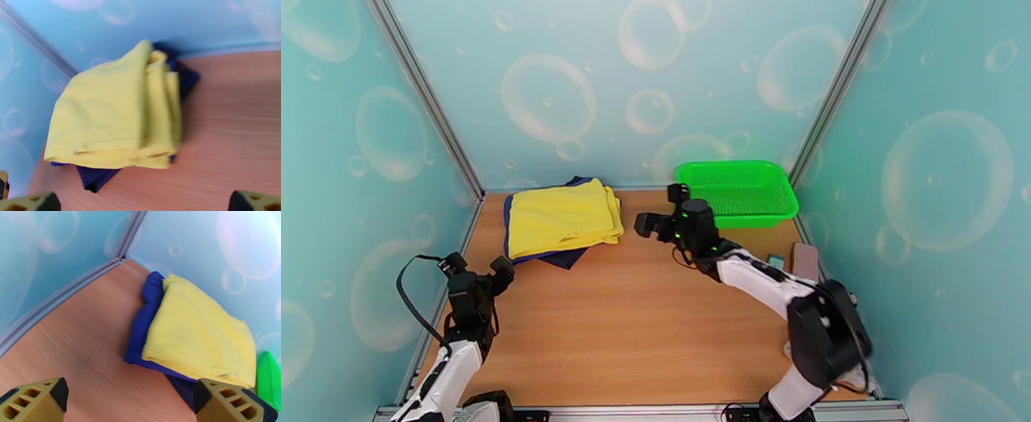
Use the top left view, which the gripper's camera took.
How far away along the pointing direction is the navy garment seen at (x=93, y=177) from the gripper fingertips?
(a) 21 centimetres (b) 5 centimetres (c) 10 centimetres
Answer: (a) 21 centimetres
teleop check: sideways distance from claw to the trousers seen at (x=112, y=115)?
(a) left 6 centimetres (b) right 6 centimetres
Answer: (a) left 6 centimetres
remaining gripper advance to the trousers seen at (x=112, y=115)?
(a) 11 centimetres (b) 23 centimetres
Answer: (b) 23 centimetres
